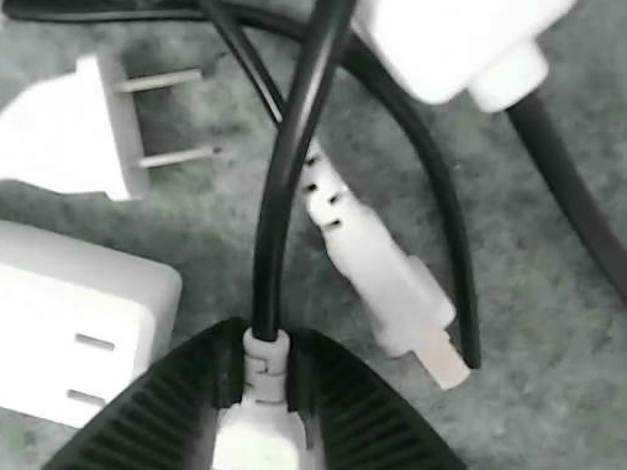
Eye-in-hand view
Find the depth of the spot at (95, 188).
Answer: Depth: 10.1 cm.
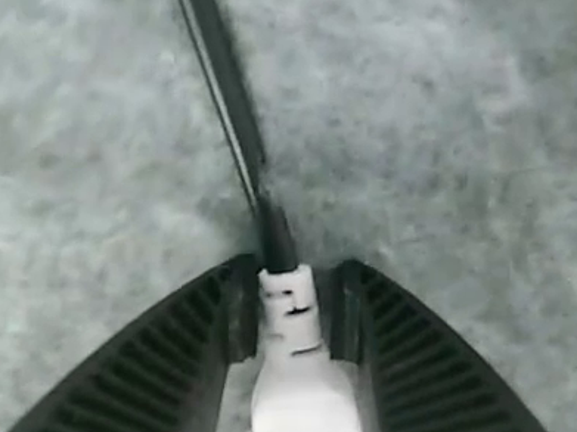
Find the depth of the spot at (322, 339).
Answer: Depth: 12.7 cm.
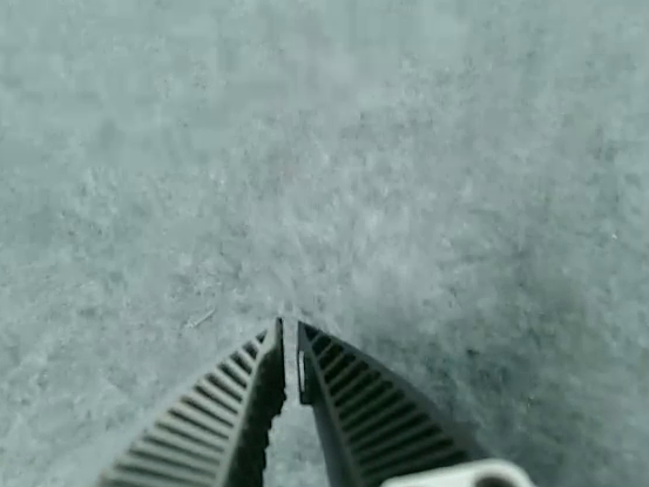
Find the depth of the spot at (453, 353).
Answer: Depth: 14.8 cm.
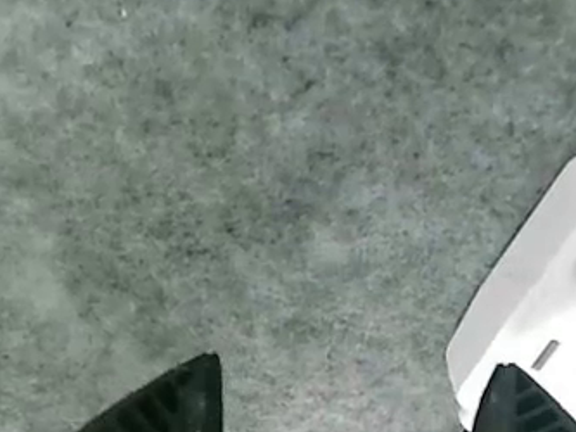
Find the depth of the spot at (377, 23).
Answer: Depth: 13.4 cm.
